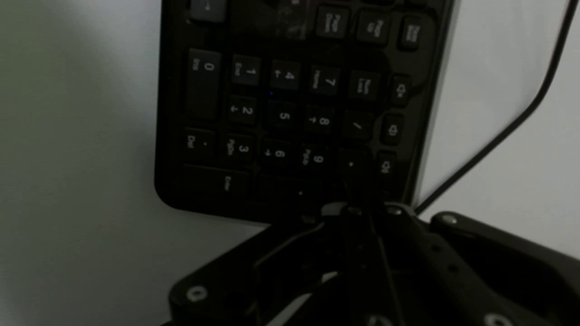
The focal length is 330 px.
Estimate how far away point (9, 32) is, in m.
0.167
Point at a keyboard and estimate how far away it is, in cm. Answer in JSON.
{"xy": [299, 77], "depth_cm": 15.9}
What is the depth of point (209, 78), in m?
0.160
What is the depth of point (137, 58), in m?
0.172
